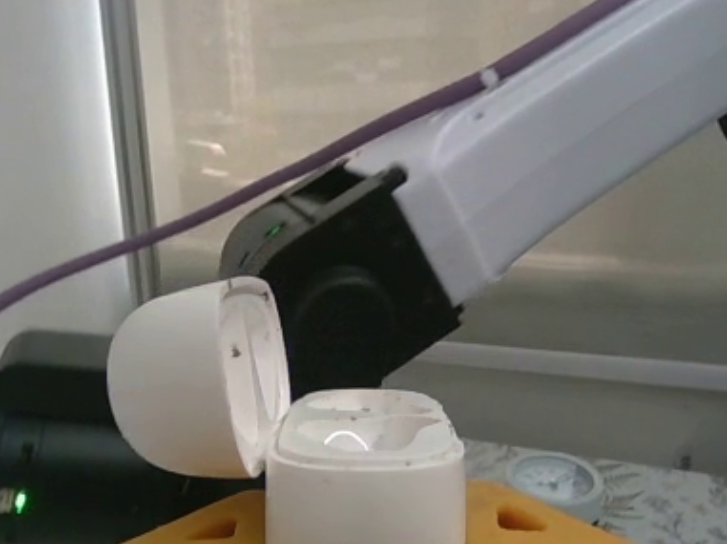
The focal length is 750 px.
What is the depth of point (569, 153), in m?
0.26
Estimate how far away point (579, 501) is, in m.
0.60
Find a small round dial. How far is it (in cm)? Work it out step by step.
Position in the image: (560, 472)
Edges: (515, 457), (603, 499)
Size in pixels = sqrt((603 - 515)^2 + (499 - 457)^2) = 98 px
Physical size: about 8.3 cm
Distance = focal length * physical size / size in pixels = 750 * 8.3 / 98 = 63.5 cm
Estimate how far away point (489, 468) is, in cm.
73.0
